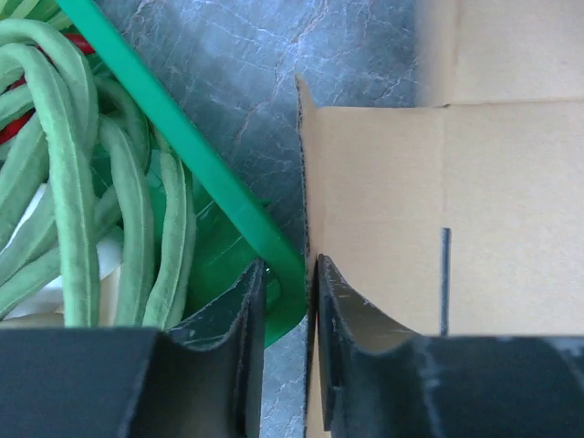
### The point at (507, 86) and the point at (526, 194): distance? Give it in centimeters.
5 centimeters

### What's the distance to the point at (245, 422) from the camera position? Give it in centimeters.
7 centimeters

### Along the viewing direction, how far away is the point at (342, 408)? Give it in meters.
0.06 meters

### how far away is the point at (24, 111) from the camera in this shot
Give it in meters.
0.16 meters

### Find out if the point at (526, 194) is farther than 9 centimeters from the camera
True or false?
True

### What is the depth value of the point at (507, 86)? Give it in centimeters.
18 centimeters

